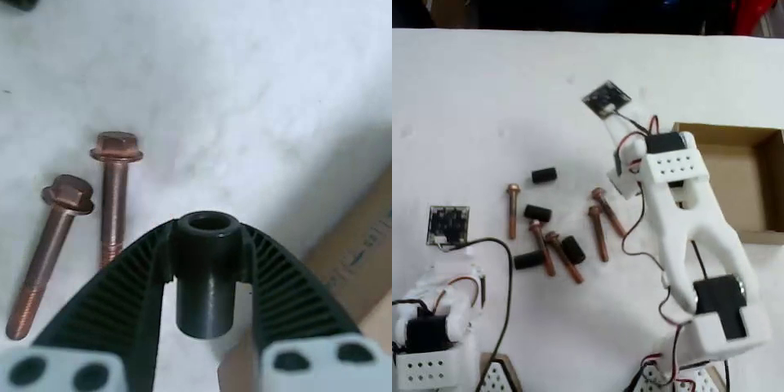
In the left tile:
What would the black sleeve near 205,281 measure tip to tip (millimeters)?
41
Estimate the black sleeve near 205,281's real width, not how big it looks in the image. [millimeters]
22
